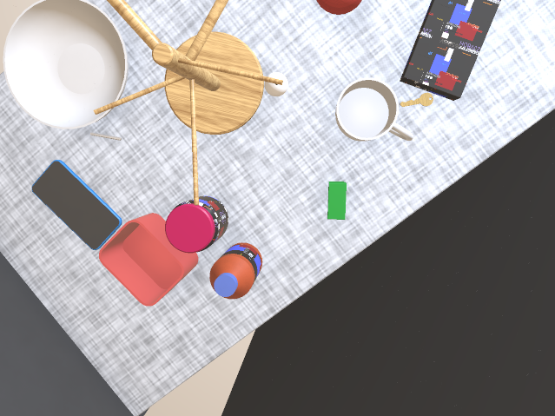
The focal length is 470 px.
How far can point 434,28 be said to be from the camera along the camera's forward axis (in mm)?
659

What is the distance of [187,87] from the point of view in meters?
0.730

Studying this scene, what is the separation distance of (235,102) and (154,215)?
0.222 meters

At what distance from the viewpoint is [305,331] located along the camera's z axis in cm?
120.9

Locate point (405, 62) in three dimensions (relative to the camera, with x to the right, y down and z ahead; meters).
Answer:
(0.191, -0.219, 0.705)

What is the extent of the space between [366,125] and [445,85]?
0.126 m

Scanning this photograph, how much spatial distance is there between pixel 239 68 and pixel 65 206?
364 mm

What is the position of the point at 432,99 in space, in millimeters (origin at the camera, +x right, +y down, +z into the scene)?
(233, -163, 705)

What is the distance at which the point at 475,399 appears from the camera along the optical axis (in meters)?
0.541

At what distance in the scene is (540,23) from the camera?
67.9 centimetres

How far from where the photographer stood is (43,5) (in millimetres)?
707

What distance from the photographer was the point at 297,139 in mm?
736

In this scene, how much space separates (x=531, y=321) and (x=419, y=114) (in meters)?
0.326

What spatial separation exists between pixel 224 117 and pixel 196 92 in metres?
0.058

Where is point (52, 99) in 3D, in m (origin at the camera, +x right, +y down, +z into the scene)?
(-0.359, -0.174, 0.756)

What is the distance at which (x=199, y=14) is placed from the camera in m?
0.728

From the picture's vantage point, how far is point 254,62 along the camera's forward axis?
28.14 inches
